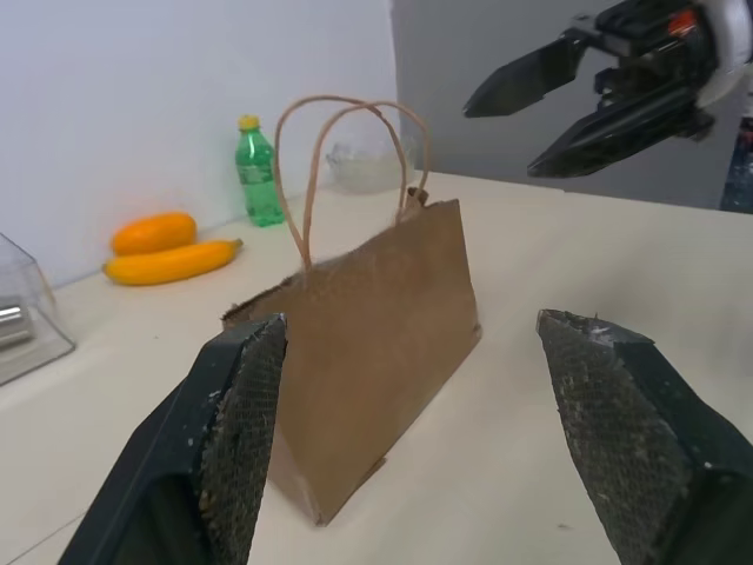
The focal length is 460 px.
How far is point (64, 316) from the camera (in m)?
0.53
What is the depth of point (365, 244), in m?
0.27
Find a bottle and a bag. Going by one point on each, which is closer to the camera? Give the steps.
Bottle: at (254, 153), depth ≈ 67.1 cm
Bag: at (382, 320), depth ≈ 29.5 cm
Depths: 29.5 < 67.1
Closer: bag
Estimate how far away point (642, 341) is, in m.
0.08
